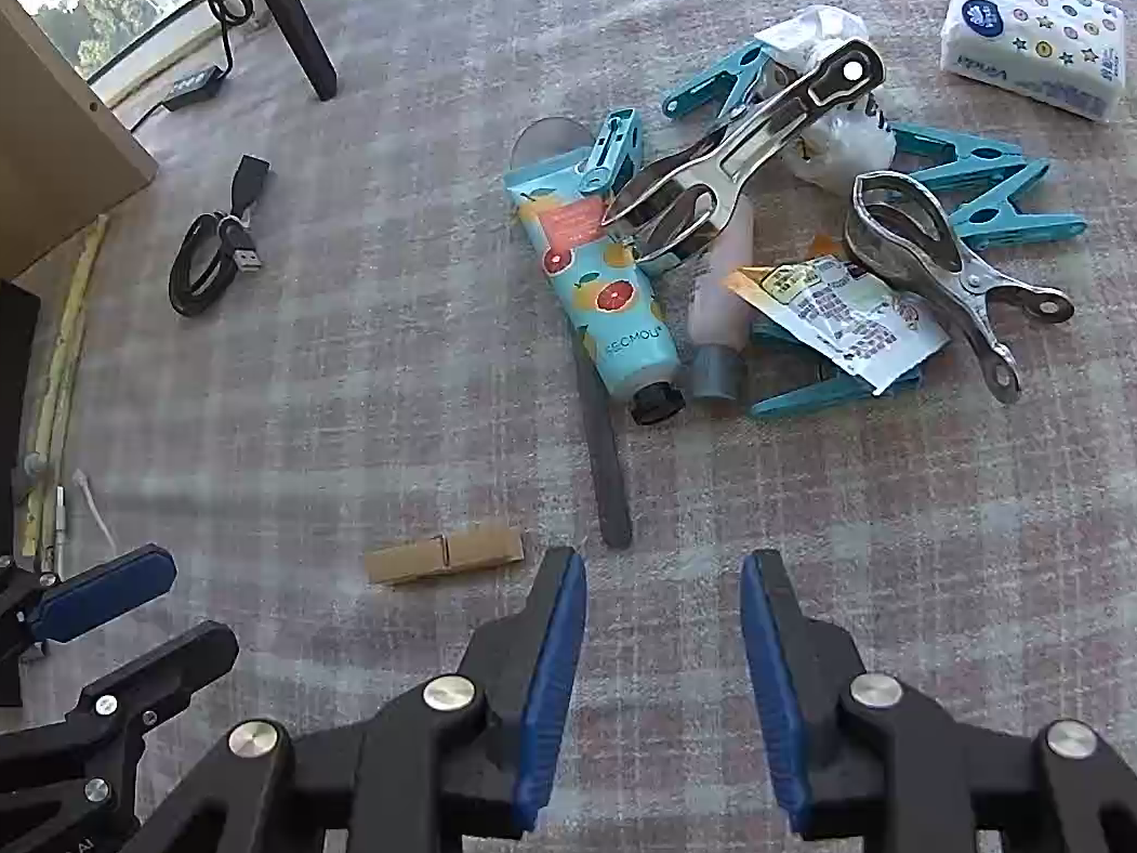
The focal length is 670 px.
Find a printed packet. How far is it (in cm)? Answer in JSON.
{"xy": [838, 314], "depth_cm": 18.8}
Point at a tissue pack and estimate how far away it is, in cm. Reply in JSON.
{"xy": [1035, 41], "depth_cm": 19.7}
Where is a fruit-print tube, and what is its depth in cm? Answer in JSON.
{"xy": [597, 285], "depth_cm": 21.7}
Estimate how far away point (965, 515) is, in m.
0.190
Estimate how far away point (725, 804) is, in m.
0.182
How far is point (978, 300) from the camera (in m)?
0.188
